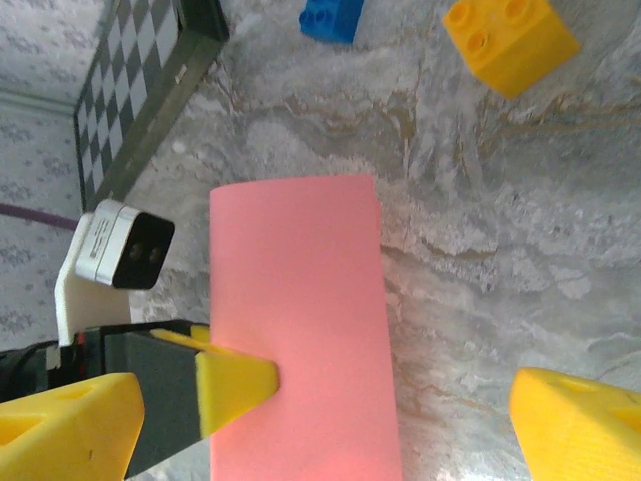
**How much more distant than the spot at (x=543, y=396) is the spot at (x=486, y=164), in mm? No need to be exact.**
around 106 mm

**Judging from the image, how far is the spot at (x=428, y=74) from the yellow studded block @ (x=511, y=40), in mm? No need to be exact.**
around 72 mm

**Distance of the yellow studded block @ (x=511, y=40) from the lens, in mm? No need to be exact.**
around 141 mm

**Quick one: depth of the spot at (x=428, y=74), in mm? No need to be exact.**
around 209 mm

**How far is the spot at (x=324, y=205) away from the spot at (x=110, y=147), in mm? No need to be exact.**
around 397 mm

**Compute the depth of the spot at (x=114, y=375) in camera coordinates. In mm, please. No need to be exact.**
around 88 mm

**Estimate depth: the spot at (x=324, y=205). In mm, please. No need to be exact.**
around 195 mm

